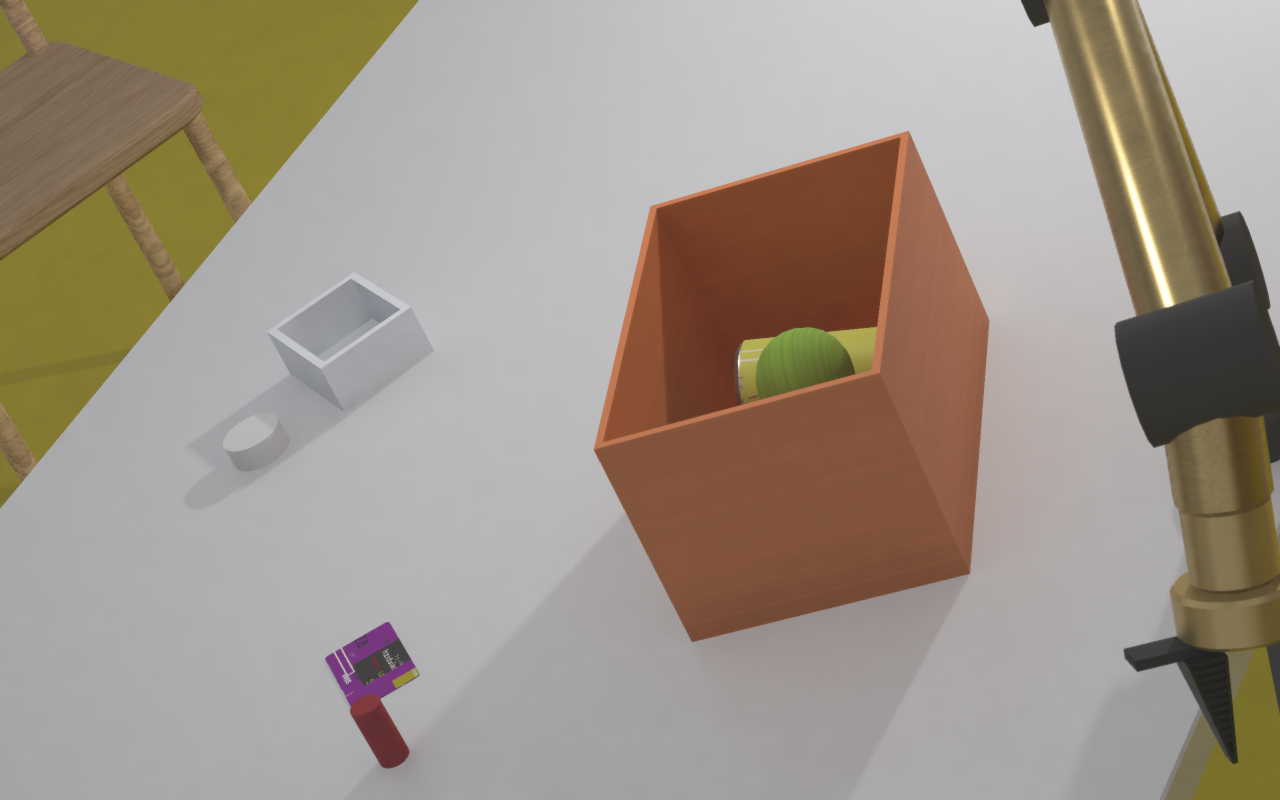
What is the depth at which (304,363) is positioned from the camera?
276.6 cm

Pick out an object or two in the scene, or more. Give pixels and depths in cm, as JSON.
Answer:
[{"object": "card", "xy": [372, 664], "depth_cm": 242.6}, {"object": "cap", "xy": [256, 442], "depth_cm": 272.1}]

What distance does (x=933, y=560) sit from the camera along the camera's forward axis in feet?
7.297

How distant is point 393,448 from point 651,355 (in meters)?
0.386

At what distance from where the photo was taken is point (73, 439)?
2903mm

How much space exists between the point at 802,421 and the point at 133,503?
794 mm

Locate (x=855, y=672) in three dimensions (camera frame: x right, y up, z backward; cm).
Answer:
(14.0, -17.7, -219.0)

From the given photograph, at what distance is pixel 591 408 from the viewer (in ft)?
8.515

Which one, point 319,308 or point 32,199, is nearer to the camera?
point 319,308

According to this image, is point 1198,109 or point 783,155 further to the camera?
point 783,155

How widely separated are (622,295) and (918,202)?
42.3cm

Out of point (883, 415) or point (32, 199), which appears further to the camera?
point (32, 199)

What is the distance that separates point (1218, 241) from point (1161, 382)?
494 millimetres

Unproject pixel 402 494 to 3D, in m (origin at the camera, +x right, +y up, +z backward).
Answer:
(-0.184, -0.073, -2.605)

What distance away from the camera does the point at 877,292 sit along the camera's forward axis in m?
2.460

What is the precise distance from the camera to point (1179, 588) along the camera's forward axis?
1.714m

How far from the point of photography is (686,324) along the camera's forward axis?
243.8cm

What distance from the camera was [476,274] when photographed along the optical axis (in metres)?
2.850
